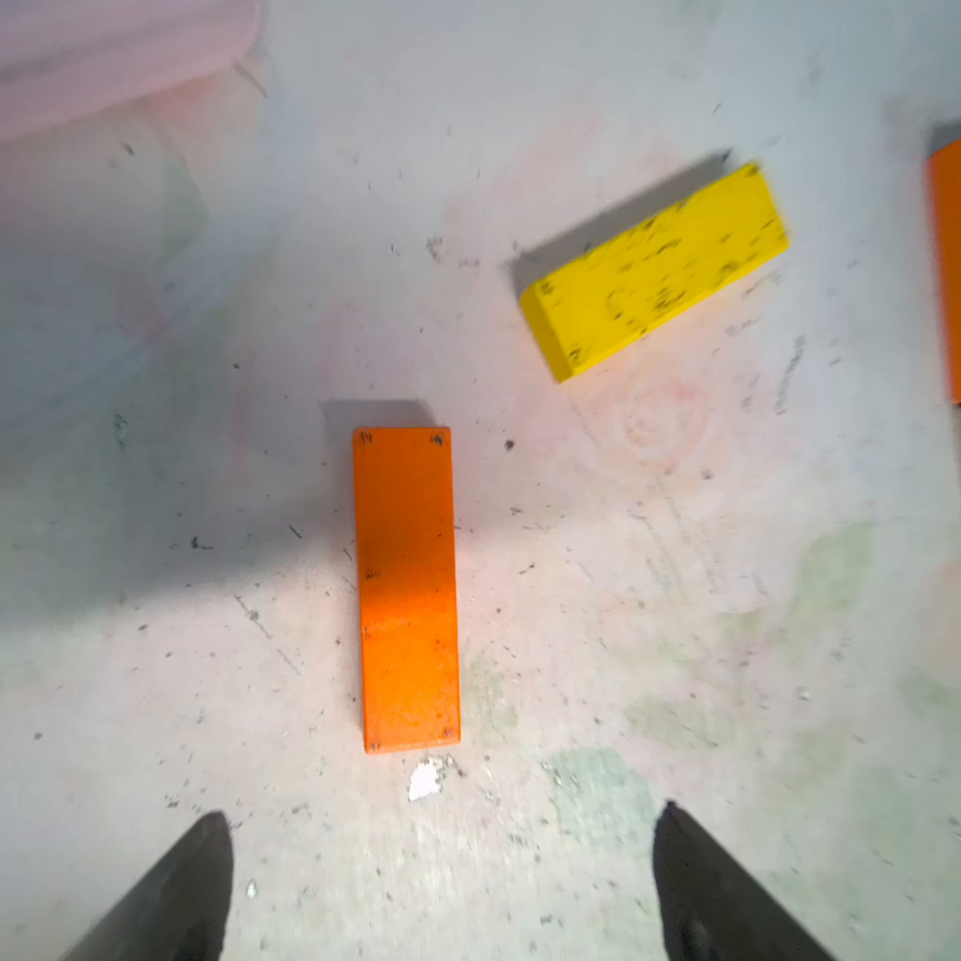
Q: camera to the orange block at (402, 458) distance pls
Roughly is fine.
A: 151 mm
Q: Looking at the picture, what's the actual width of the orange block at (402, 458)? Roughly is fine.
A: 27 mm
